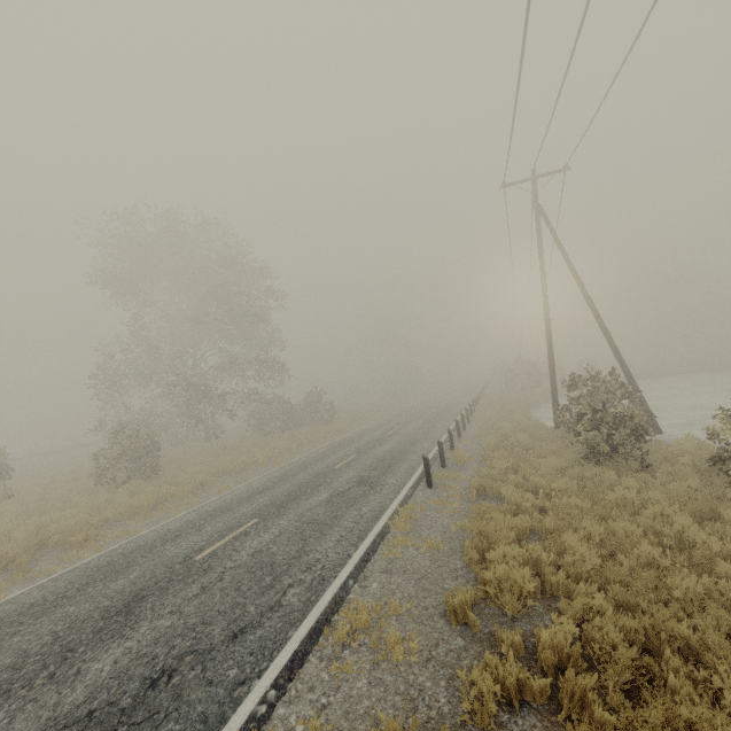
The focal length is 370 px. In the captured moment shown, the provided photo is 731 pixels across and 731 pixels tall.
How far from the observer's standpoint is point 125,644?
18.2ft

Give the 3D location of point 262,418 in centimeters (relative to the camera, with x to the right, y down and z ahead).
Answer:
(-840, 434, 2983)

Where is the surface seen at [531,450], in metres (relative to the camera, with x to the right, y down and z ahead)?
(6.33, 3.26, 13.99)

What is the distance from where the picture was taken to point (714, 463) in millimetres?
8694

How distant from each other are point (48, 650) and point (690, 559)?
10.7 metres

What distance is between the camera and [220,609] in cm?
616

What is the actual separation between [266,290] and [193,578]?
942 inches

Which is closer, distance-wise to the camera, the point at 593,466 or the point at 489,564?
the point at 489,564

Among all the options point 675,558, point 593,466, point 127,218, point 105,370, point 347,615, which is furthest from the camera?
point 127,218

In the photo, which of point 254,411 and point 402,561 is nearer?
point 402,561

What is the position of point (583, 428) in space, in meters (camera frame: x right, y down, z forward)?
(6.54, 1.91, 11.03)

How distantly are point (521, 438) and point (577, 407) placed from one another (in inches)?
109

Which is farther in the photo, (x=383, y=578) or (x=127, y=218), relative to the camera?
(x=127, y=218)

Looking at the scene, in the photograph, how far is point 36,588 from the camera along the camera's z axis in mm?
8136

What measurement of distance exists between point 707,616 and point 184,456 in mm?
27302

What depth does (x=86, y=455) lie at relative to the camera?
34.5 metres

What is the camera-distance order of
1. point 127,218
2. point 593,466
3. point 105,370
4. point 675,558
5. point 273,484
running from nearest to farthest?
1. point 675,558
2. point 593,466
3. point 273,484
4. point 105,370
5. point 127,218

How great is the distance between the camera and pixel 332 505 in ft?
34.9

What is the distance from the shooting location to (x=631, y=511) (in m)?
8.26

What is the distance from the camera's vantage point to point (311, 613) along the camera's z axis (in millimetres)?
5861

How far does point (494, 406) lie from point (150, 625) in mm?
25587
